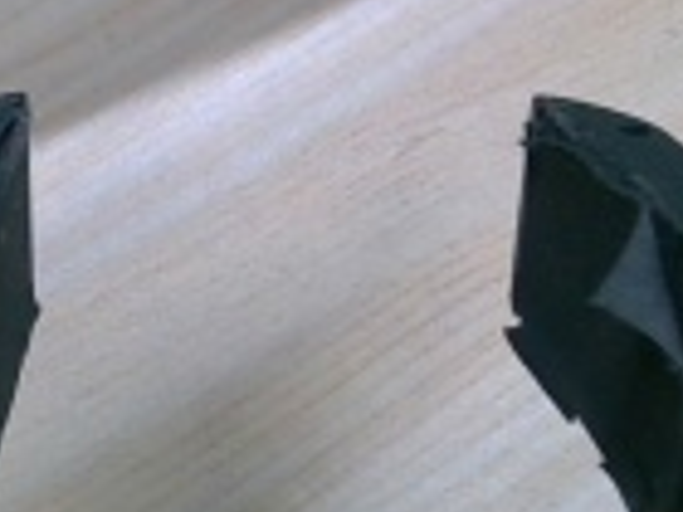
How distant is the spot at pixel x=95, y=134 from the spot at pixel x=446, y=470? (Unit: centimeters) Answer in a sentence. As the crow flies, the spot at pixel x=446, y=470 to the spot at pixel x=95, y=134 is 6.5 cm.
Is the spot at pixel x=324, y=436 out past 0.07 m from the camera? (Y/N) Y.
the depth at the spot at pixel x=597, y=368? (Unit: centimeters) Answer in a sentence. In this image, the depth of the spot at pixel x=597, y=368 is roughly 9.6 cm.
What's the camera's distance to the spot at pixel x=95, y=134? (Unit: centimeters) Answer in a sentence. In camera coordinates, the spot at pixel x=95, y=134 has a depth of 14.7 cm.
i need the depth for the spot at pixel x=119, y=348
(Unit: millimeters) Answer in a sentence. The z-distance from the camera to the spot at pixel x=119, y=348 is 138 mm.
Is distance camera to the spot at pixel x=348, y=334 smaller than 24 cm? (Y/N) Y.
